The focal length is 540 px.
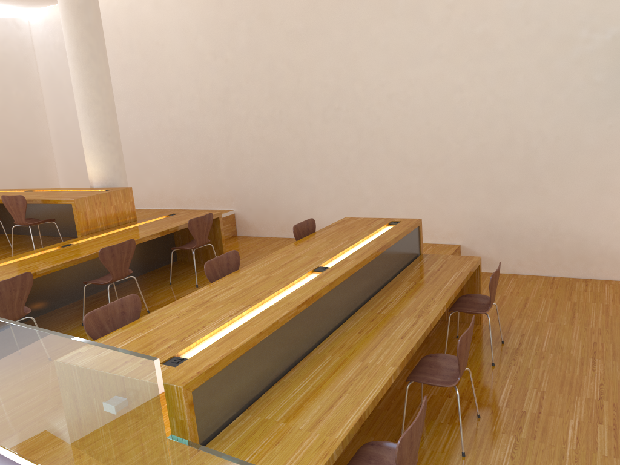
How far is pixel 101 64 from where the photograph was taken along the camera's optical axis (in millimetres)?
6061

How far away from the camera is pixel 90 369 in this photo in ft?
7.33

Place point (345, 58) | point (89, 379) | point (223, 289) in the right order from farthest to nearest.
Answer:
point (345, 58)
point (223, 289)
point (89, 379)

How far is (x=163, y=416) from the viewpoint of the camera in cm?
207

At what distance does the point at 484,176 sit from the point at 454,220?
1.96 ft

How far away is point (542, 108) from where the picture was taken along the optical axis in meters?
5.43

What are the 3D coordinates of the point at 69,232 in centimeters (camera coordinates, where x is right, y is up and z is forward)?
(-296, 0, 660)

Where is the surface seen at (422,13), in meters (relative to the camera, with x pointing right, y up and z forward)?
(1.21, 2.35, 5.77)

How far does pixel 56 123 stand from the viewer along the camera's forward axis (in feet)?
29.3

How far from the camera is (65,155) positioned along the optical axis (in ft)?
29.6

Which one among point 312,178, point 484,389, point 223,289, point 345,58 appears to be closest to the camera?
point 223,289

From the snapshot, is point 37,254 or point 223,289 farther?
point 37,254

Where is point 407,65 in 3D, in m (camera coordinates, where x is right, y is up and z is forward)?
(1.08, 1.86, 5.97)

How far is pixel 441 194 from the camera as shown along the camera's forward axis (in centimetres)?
612

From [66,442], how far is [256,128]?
17.0 ft

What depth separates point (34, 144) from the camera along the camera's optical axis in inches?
348

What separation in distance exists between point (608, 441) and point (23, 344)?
3107 mm

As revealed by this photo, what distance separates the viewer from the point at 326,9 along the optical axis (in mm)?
6267

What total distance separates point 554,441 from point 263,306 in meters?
1.81

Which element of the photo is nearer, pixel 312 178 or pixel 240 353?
pixel 240 353

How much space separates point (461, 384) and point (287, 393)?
1.63 metres

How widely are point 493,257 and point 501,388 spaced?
2.61 metres

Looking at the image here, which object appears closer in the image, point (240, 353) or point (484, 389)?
point (240, 353)
